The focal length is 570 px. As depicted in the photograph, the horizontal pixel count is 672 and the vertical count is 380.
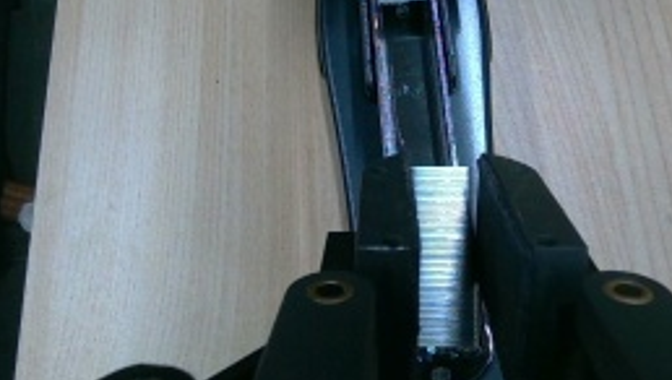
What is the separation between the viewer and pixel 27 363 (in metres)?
0.17

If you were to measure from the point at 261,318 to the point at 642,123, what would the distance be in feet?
0.42

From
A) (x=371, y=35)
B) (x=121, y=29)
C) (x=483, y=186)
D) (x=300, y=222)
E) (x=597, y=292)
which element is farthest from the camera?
(x=121, y=29)

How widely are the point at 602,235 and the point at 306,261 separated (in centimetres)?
8.6

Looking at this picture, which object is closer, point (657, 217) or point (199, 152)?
point (657, 217)

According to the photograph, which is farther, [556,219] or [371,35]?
[371,35]

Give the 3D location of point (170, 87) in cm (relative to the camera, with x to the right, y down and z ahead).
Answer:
(-5.3, -3.4, 19.0)

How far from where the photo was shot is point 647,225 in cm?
15.5

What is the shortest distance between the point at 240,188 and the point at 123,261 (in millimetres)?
40

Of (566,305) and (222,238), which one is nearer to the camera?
(566,305)

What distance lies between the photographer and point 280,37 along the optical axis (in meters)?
0.19

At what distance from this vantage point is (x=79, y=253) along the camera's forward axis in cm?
17.9

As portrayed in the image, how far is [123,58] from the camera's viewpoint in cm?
19.6

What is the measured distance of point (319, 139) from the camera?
17.7 centimetres

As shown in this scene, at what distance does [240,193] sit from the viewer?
6.94 inches

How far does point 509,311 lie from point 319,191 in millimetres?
99

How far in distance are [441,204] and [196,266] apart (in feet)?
0.31

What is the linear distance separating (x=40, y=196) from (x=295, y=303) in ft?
0.48

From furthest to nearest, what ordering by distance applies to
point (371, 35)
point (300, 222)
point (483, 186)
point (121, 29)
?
point (121, 29) > point (300, 222) > point (371, 35) > point (483, 186)

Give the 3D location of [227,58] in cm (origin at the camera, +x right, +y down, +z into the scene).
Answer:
(-3.5, -4.4, 19.0)

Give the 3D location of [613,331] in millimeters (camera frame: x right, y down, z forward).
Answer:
(31, 16, 60)

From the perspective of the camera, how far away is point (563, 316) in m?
0.07

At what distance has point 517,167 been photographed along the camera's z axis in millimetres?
94
